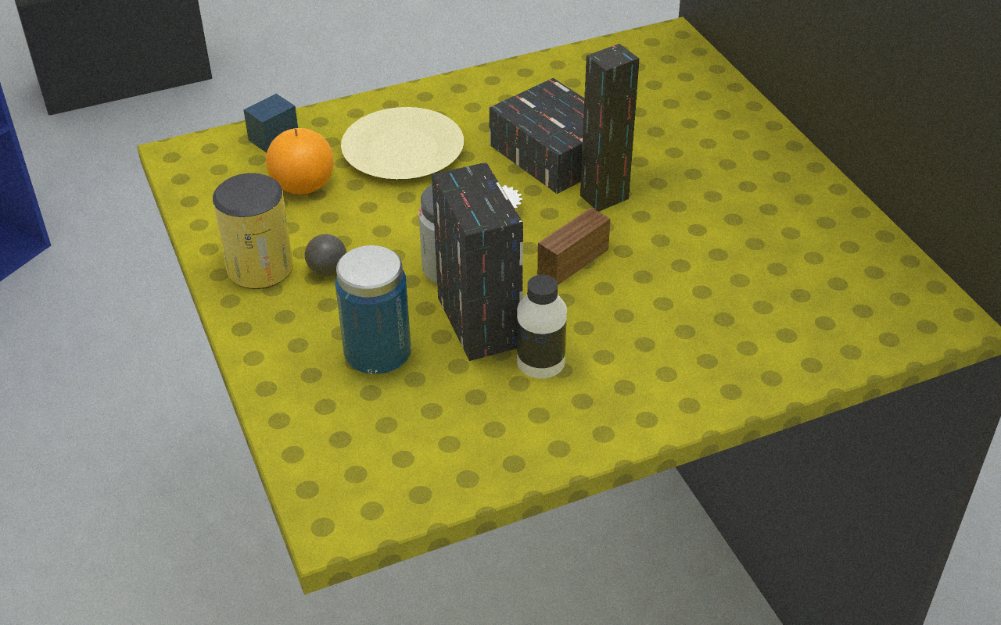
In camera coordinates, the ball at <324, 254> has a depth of 1.43 m.
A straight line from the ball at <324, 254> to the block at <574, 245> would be 0.27 m long.
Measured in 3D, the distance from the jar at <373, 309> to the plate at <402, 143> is 0.41 m.
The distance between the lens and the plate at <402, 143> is 1.64 m.
